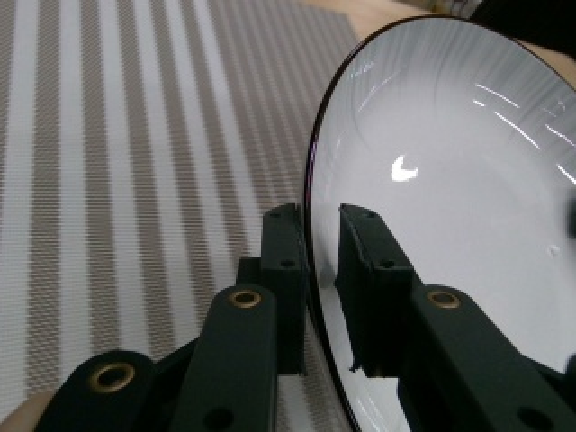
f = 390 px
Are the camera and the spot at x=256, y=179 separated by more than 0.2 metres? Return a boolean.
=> true
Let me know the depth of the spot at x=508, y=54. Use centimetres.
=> 17.3 centimetres
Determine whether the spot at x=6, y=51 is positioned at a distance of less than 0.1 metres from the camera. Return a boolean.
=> false
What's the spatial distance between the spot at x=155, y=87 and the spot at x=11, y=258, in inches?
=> 5.0 inches
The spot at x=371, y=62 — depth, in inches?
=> 5.6 inches
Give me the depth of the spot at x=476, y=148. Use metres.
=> 0.172 metres
